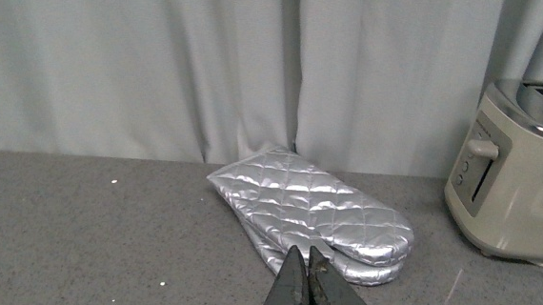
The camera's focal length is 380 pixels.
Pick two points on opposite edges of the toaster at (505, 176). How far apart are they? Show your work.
True size ≈ 22.1 cm
Endpoints: (505, 80), (505, 257)
Size in the image = 257 - 80 = 177 px
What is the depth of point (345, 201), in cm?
50.7
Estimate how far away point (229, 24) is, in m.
0.516
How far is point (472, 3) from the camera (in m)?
0.467
